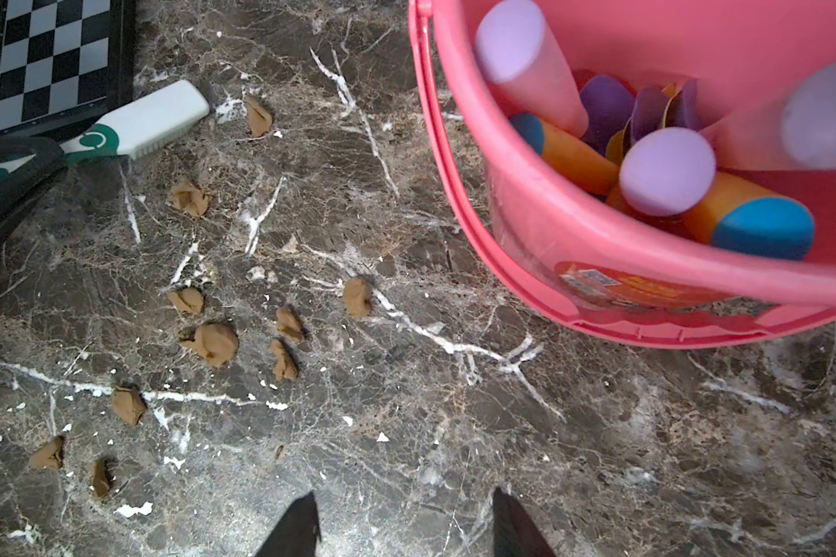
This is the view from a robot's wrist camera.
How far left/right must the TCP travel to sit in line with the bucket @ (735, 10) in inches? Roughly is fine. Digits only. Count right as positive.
7
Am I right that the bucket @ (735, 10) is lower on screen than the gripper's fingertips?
no
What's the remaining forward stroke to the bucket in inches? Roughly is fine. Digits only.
7
